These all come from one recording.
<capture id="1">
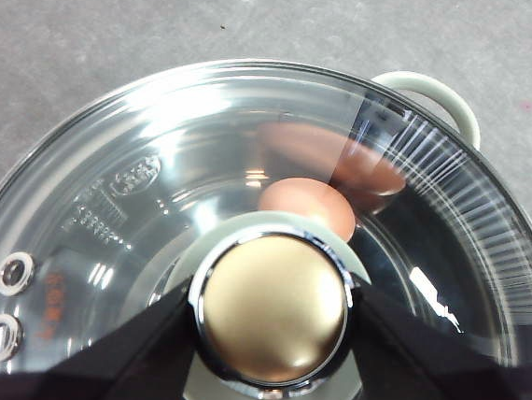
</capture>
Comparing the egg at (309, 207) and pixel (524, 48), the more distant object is pixel (524, 48).
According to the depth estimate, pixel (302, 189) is 21.4 centimeters from the camera.
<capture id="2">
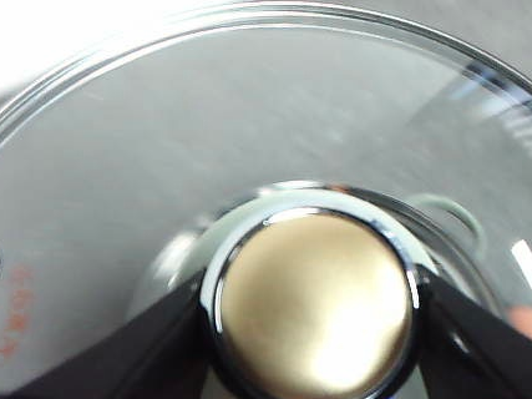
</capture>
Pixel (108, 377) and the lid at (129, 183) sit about 51.4 centimeters from each other.
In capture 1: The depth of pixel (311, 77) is 20.8 centimeters.
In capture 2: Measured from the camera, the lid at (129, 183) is 58.6 centimeters away.
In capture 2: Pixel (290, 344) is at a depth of 10.2 centimeters.
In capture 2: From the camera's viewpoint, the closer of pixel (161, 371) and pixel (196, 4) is pixel (161, 371).
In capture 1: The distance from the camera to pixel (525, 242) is 17.9 centimeters.
